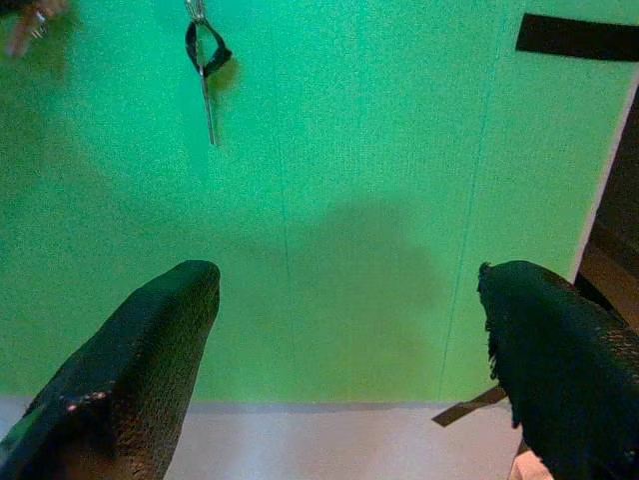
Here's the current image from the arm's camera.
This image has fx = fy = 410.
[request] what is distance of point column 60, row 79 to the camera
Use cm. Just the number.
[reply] 22.9
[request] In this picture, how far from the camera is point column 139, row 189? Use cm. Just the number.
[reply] 25.6
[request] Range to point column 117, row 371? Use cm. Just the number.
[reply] 5.9
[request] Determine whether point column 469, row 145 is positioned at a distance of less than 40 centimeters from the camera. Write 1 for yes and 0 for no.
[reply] 1
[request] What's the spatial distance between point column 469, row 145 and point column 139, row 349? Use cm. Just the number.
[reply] 22.1
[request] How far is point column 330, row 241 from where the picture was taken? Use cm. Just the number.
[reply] 26.6
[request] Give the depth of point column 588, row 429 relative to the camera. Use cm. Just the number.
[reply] 6.3
